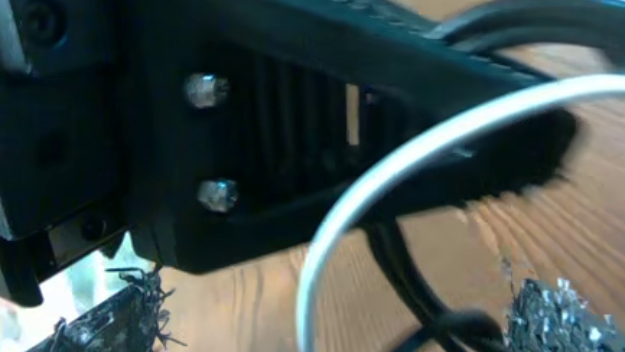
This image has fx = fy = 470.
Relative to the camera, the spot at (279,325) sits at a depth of 0.49m.
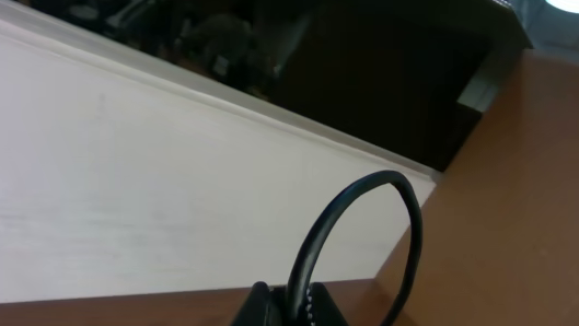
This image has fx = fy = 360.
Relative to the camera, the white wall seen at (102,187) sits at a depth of 0.47m.
